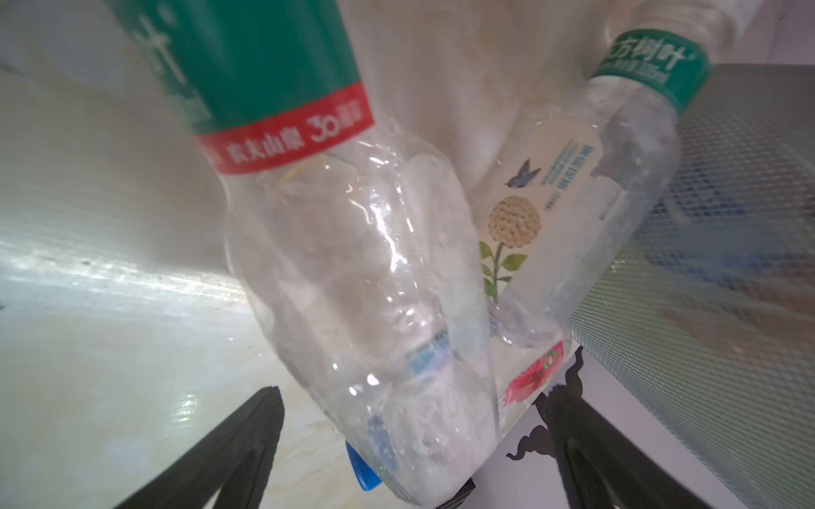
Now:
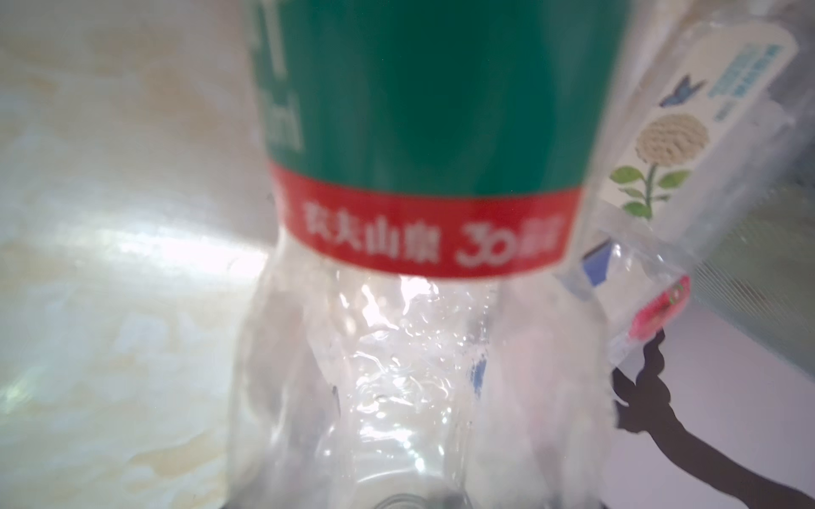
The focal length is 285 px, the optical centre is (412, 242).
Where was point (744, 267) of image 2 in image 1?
[608, 327]
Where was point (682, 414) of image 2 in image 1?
hidden
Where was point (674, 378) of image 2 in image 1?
hidden
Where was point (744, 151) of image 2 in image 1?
[573, 239]
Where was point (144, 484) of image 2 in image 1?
out of view
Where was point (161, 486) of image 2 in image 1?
out of view
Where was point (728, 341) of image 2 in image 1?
hidden
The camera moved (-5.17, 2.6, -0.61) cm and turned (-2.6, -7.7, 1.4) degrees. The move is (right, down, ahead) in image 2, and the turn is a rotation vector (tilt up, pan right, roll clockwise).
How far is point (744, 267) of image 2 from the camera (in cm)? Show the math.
Match in image 1: (608, 327)
Lens distortion: small
Corrected for the turn = (608, 327) rotated by (2.6, 7.7, -1.4) degrees = (670, 316)
Parallax in x = 670 - 744 = -74 px
Pixels from centre = 670 - 412 = 258 px
Depth = (focal length * move right - pixels from centre * move ahead) / parallax = (285 * (-5.17) - 258 * (-0.61)) / (-74) = (-1473.45 - (-157.38)) / (-74) = -1316.07 / (-74) = 17.8 cm
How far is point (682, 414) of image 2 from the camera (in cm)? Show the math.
Match in image 1: hidden, so can't triangulate
Depth ~ 44.6 cm
